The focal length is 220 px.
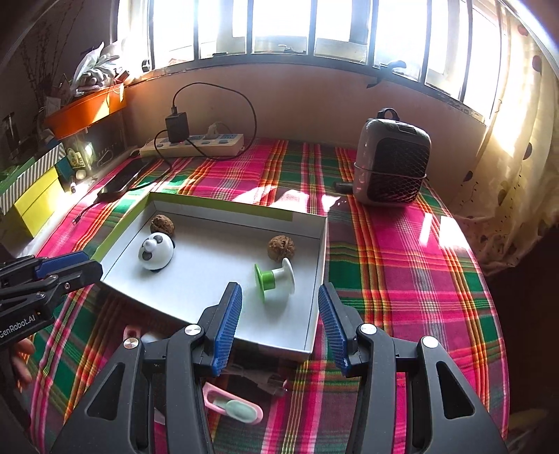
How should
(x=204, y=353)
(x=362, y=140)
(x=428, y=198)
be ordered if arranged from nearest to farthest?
(x=204, y=353) < (x=362, y=140) < (x=428, y=198)

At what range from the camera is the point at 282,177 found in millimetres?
359

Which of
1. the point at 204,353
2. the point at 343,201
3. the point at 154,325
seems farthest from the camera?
the point at 343,201

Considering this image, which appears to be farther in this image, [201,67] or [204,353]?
[201,67]

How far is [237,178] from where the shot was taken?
13.82 inches

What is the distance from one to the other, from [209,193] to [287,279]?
19.8cm

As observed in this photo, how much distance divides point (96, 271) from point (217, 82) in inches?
19.23

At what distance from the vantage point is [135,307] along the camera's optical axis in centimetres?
16.1

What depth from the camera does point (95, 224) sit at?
263mm

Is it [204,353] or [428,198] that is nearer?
[204,353]

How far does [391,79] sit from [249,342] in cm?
55.4

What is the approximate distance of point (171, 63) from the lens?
0.392m

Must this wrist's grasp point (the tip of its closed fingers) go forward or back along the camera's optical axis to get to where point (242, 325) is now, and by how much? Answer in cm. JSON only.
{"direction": "forward", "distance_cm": 4.6}

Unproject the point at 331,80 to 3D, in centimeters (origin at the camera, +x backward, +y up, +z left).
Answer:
(-38.0, 34.3, -12.0)

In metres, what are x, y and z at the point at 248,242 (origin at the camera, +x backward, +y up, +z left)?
(-0.246, -0.009, 0.034)

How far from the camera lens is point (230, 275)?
0.701ft

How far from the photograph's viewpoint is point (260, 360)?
6.02 inches

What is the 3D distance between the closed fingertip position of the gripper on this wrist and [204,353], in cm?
6.8

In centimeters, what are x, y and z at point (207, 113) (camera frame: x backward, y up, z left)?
(-46.6, 30.8, 18.0)

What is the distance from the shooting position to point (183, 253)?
23.0 centimetres

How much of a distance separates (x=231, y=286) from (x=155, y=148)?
446 millimetres

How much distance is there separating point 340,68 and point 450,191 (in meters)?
0.486

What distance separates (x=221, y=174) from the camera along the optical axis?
36.2cm

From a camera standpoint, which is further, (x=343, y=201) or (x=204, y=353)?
(x=343, y=201)

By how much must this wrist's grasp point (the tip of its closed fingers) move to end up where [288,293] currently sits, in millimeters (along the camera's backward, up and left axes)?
(-71, -20, -8)

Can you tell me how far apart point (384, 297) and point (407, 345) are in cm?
14.5

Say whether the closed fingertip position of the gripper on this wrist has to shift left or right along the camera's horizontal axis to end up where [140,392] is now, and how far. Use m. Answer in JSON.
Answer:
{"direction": "left", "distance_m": 0.046}
